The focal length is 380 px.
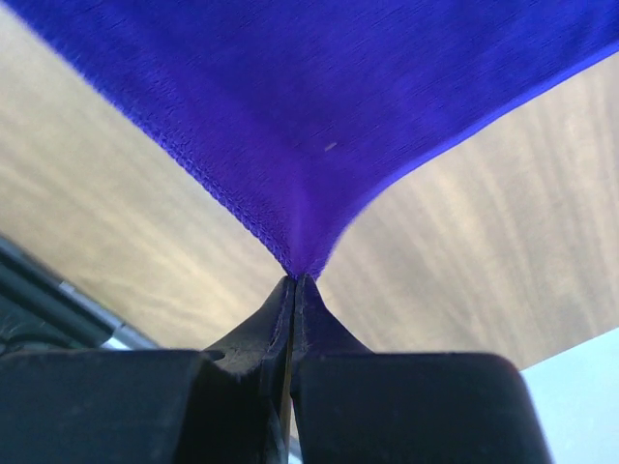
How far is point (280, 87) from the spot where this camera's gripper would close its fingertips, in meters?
0.094

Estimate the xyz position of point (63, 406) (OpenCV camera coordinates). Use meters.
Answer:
(-0.020, 0.014, 0.031)

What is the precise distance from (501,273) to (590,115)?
0.113m

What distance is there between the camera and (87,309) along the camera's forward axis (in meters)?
0.249

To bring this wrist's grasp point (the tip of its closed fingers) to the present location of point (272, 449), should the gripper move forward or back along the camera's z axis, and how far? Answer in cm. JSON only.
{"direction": "back", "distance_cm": 7.9}

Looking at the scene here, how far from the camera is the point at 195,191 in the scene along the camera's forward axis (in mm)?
211

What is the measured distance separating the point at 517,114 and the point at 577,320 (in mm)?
201

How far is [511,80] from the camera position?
0.624 feet

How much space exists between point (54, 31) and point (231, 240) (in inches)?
5.08

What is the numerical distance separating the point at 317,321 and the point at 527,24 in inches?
6.93

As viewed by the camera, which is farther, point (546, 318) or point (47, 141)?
point (546, 318)

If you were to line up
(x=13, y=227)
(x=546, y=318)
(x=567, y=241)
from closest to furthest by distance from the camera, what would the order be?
(x=13, y=227)
(x=567, y=241)
(x=546, y=318)

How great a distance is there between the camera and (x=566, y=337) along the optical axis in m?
0.321

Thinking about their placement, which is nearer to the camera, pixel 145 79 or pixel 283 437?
pixel 283 437

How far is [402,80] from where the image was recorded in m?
0.184

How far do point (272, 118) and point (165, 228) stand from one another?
0.091m

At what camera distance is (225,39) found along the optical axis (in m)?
0.164

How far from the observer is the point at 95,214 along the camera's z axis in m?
0.211

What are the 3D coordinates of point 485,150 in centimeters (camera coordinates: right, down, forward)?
(9.9, -4.8, 21.6)

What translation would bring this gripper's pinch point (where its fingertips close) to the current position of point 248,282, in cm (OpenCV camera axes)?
(-3.6, 1.2, 10.1)

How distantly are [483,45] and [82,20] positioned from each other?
17.9 cm

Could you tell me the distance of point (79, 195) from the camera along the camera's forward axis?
0.671ft

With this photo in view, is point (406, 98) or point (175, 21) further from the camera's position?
point (406, 98)

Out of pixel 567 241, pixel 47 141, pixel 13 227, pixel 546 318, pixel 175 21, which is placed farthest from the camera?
pixel 546 318

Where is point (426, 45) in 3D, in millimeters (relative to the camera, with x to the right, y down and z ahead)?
(53, -88, 176)

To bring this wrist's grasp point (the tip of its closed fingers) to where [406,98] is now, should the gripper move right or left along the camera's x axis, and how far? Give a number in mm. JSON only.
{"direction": "right", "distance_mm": 53}

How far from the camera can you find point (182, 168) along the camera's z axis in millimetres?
202
